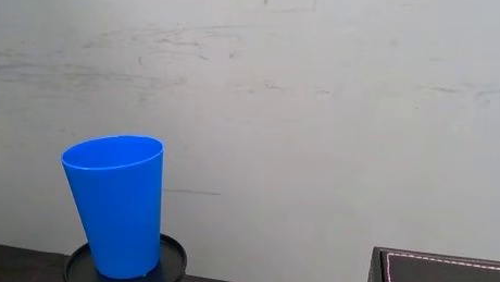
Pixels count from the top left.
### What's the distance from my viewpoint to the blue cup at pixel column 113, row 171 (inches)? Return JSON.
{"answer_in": 9.3}

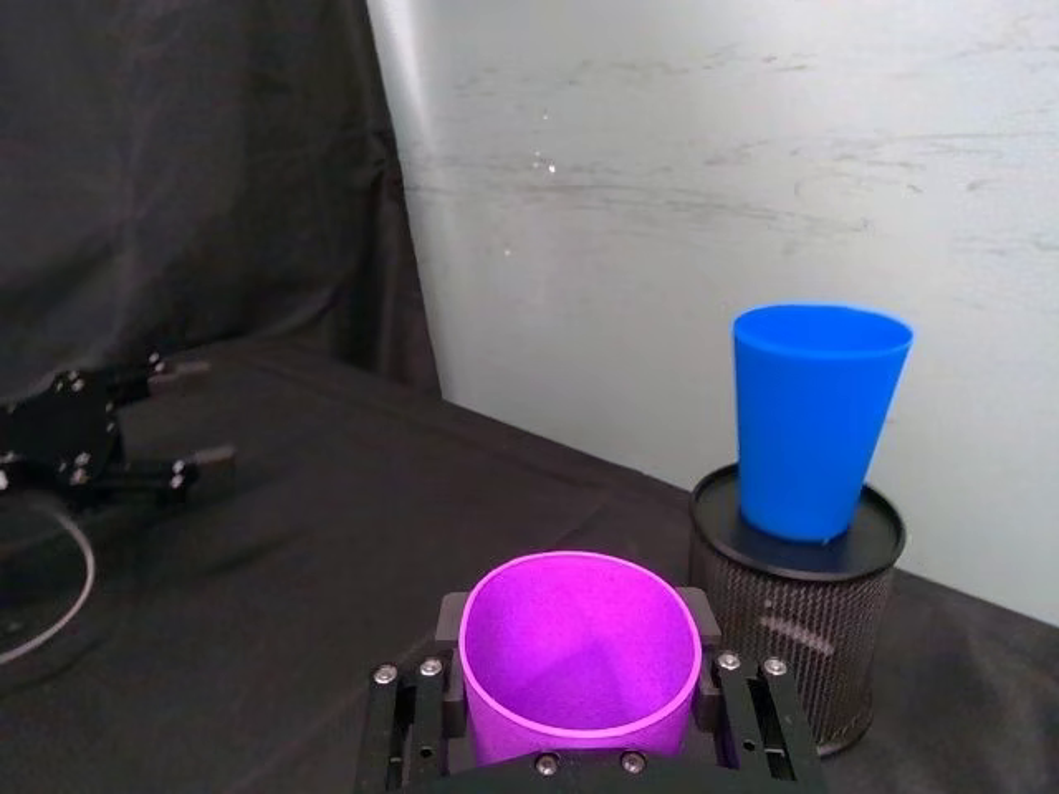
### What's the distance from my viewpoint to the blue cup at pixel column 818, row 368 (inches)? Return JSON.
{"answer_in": 8.6}

